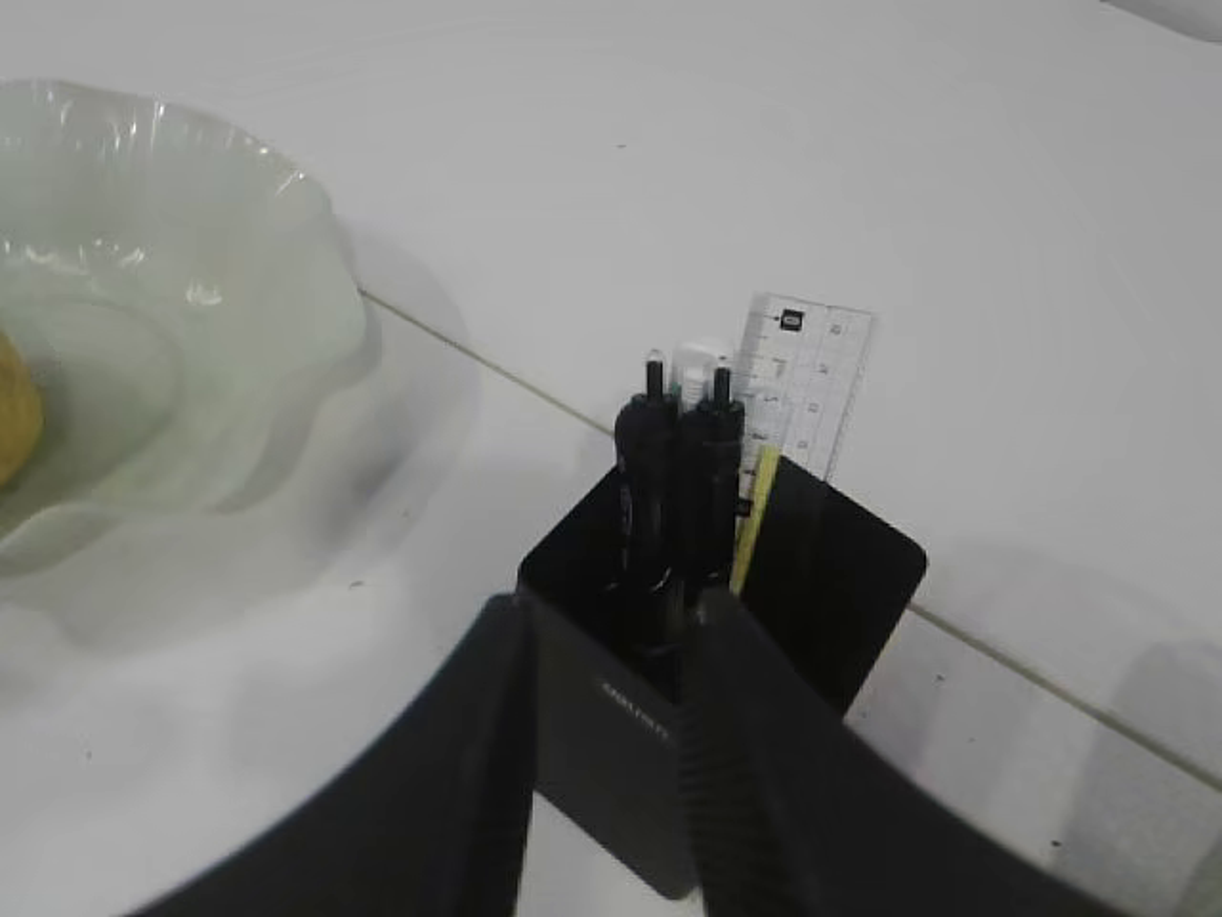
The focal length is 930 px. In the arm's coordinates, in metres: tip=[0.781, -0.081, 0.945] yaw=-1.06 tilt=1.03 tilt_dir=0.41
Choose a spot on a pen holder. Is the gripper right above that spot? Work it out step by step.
Pen holder: pixel (608, 736)
Where the gripper would land: (498, 865)
Offset right in the image ≈ 0.020 m
Offset up in the image ≈ 0.017 m
Image right, in the arm's axes = (cos(yaw), sin(yaw)) = (cos(-1.06), sin(-1.06)) = (0.489, -0.872)
Image up, in the arm's axes = (-sin(yaw), cos(yaw)) = (0.872, 0.489)
Move = offset right × image right + offset up × image up = 0.020 × (0.489, -0.872) + 0.017 × (0.872, 0.489) = (0.025, -0.009) m
New position = tip + move = (0.781, -0.081) + (0.025, -0.009) = (0.806, -0.090) m
Distance to move = √(0.025² + (-0.009)²) = 0.027 m
Lined up (within 0.02 m)? 0.027 ≥ 0.02, so no
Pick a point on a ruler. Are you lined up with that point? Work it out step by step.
Ruler: pixel (802, 383)
Where the gripper would land: (498, 865)
Offset right in the image ≈ 0.061 m
Offset up in the image ≈ 0.088 m
Image right, in the arm's axes = (cos(yaw), sin(yaw)) = (cos(-1.06), sin(-1.06)) = (0.489, -0.872)
Image up, in the arm's axes = (-sin(yaw), cos(yaw)) = (0.872, 0.489)
Move = offset right × image right + offset up × image up = 0.061 × (0.489, -0.872) + 0.088 × (0.872, 0.489) = (0.107, -0.010) m
New position = tip + move = (0.781, -0.081) + (0.107, -0.010) = (0.888, -0.091) m
Distance to move = √(0.107² + (-0.010)²) = 0.107 m
Lined up (within 0.02 m)? 0.107 ≥ 0.02, so no
